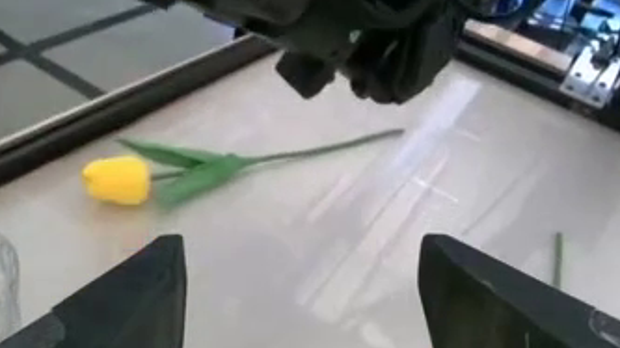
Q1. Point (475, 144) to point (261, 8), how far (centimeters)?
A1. 44.3

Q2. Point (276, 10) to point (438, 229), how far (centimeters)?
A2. 32.0

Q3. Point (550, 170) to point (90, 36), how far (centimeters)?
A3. 209.9

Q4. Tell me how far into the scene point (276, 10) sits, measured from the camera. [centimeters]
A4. 21.4

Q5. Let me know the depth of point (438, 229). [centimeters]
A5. 49.6

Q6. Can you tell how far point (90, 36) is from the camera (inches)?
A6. 90.9

